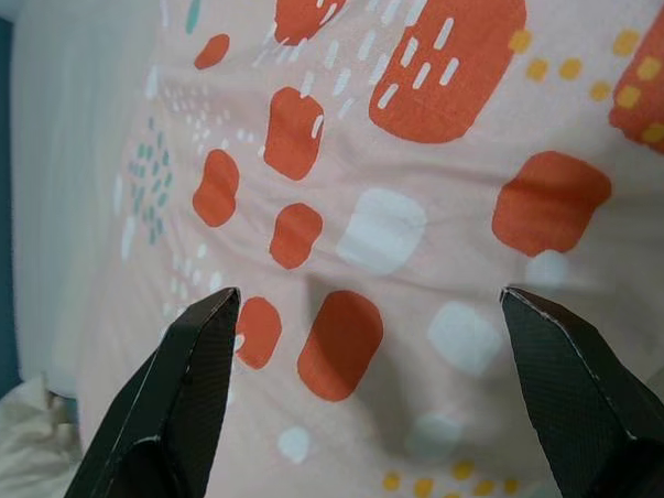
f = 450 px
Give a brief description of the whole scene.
A pale pink cloth printed with orange-red blobs, white shapes and small yellow and teal marks fills most of the view. Two dark gripper fingers reach in from the bottom, and nothing is held between them. A plain pale area runs down the left side, with some crumpled cream cloth in the lower left corner.
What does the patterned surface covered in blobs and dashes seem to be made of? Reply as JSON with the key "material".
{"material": "fabric"}
How much distance lies between the point at (345, 267) and the orange patches at (345, 338), point to point? In mm, please. Return JSON.
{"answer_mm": 23}
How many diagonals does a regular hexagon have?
A regular hexagon has nine diagonals.
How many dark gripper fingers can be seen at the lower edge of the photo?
Two fingers
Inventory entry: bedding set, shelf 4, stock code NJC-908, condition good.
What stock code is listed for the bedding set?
The stock code listed for the bedding set is NJC-908.
Tell me the distance between the camera and the point at (624, 402). In mm, please. Return JSON.
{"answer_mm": 70}
How much farther away does the point at (345, 267) sit than the point at (200, 357)? In mm, please. Return JSON.
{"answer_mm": 62}
